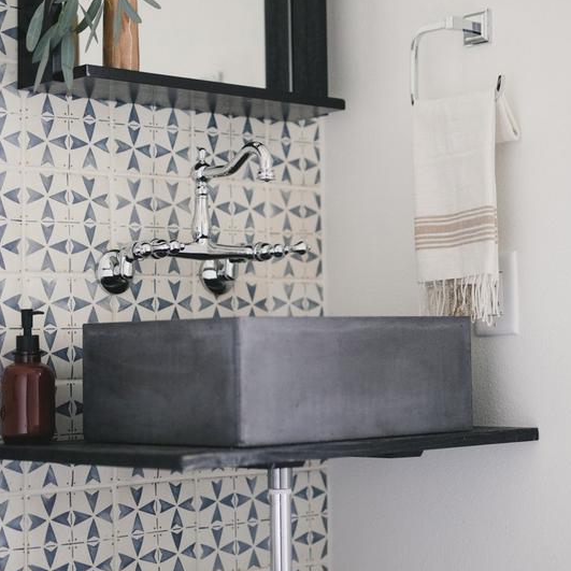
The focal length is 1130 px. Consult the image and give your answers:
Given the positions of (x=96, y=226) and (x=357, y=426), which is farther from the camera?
(x=96, y=226)

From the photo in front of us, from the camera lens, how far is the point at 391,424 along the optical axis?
162 centimetres

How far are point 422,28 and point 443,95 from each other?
0.13 meters

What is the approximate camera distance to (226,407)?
1475mm

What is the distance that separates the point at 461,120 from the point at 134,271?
60 centimetres

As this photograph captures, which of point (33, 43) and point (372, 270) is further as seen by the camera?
point (372, 270)

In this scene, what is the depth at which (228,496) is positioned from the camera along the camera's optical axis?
6.50 ft

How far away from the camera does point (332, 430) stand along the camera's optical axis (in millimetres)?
1556

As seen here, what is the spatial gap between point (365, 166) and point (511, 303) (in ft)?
1.42

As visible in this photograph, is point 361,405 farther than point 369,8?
No

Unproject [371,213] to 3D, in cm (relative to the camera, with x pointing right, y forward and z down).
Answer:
(16, 206, -13)

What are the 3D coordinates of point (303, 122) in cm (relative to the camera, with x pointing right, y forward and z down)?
(3, 215, -31)

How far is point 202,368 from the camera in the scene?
1520 millimetres

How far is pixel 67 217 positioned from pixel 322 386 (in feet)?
1.84

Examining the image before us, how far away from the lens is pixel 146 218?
1.93 metres

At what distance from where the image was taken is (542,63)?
1.76m

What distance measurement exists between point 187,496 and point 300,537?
264 millimetres

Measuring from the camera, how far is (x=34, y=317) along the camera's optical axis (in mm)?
1804

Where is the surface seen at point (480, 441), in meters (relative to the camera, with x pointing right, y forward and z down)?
(0.29, 1.64, 0.23)

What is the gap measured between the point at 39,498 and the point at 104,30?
75 centimetres

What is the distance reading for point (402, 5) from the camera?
6.58ft
